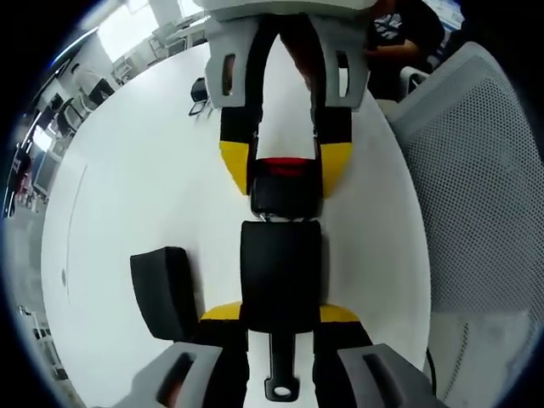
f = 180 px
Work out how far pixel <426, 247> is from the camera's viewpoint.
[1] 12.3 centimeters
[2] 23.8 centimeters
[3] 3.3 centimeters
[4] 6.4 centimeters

[1]

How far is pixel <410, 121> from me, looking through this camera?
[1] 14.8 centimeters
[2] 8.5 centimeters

[1]

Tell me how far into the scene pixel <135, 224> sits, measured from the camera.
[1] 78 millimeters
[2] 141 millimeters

[2]

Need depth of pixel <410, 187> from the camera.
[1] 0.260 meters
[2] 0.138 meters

[2]

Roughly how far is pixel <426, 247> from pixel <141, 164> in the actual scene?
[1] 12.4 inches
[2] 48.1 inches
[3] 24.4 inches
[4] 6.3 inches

[1]

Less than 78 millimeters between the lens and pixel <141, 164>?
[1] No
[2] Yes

[1]

